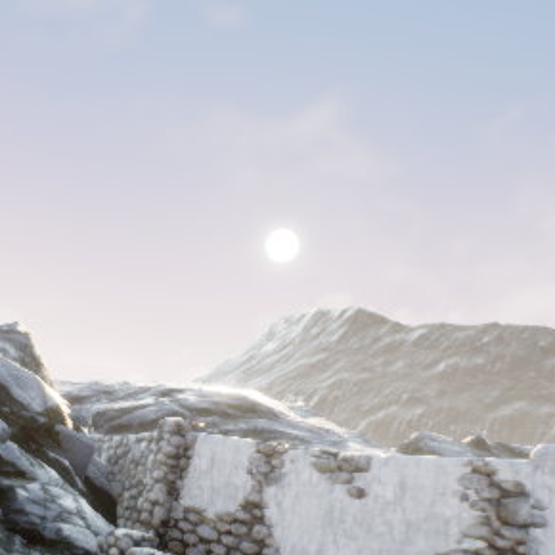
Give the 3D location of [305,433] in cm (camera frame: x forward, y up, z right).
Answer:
(2360, -621, 99)

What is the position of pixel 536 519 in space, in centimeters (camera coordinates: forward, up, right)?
(709, -277, 284)

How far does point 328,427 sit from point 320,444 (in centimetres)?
306

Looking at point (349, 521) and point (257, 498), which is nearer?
point (349, 521)

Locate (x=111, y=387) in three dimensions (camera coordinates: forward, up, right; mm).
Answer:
(23355, -4491, -6640)

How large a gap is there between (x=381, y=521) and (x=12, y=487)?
235 inches

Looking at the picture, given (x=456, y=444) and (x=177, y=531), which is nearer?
(x=177, y=531)

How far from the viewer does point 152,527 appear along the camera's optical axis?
9747mm

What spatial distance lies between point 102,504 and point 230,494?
11.8 feet

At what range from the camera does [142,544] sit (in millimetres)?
9022

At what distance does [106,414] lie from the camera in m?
19.6

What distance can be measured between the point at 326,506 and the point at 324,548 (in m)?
0.58

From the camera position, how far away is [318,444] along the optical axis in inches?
897

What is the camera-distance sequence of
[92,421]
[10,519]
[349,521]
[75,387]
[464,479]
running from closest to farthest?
[464,479]
[349,521]
[10,519]
[92,421]
[75,387]

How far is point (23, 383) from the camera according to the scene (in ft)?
40.1

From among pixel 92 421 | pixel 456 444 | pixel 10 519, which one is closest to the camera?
pixel 10 519

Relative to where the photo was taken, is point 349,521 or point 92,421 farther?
point 92,421

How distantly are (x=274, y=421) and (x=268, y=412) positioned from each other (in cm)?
56

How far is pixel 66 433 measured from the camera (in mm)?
11465

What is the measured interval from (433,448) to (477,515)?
23.1 metres

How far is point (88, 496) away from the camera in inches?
439

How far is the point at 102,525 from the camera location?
1019cm

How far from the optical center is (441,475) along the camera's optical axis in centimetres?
785
